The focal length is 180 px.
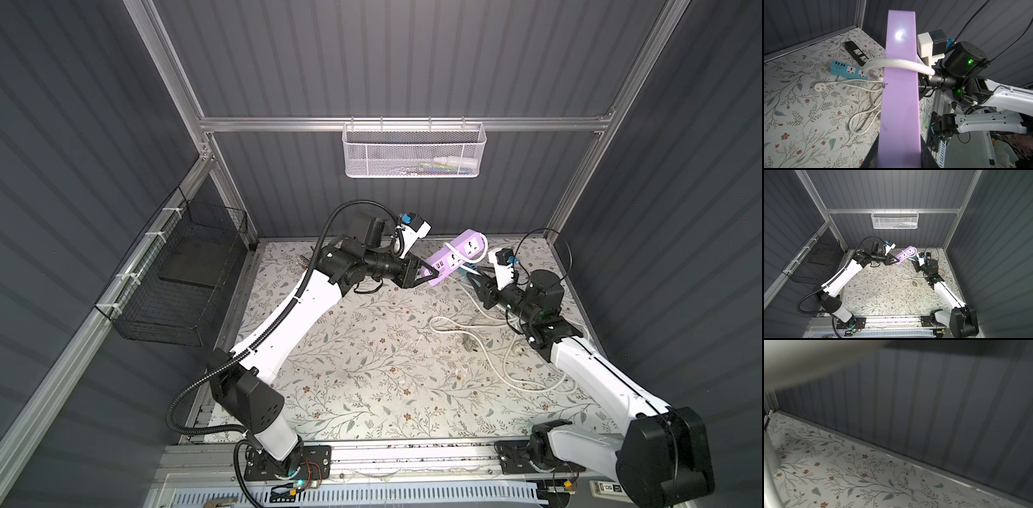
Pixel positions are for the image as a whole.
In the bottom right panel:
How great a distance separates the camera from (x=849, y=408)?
597 mm

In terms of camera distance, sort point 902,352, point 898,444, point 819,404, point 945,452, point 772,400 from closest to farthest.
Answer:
point 902,352, point 945,452, point 898,444, point 819,404, point 772,400

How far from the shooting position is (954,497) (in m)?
0.44

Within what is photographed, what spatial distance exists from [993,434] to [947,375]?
0.16 metres

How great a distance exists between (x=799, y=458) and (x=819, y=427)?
168 millimetres

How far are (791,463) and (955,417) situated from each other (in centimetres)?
45.9

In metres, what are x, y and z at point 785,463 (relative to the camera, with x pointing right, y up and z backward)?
(-0.333, -0.107, -0.460)

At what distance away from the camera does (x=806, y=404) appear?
680mm

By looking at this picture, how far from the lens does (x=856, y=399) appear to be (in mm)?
570

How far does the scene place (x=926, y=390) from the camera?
0.48 m

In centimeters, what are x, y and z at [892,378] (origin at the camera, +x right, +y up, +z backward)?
(-2.1, 10.8, -49.6)

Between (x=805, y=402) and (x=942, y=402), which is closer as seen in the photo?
(x=942, y=402)

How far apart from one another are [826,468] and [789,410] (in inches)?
17.65

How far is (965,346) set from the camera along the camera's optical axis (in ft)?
1.36

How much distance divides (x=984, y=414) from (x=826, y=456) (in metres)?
0.42

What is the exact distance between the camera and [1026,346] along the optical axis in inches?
15.09

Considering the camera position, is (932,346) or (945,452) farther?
(945,452)

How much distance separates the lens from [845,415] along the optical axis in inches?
24.37

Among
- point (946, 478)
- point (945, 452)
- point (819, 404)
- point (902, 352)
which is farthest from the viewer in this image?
point (819, 404)

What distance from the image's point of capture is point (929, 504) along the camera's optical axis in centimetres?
41.8

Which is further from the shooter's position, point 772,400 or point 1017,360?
point 772,400

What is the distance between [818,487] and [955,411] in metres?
0.38

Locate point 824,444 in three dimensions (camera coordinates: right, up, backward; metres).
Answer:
(-0.247, -0.063, -0.551)
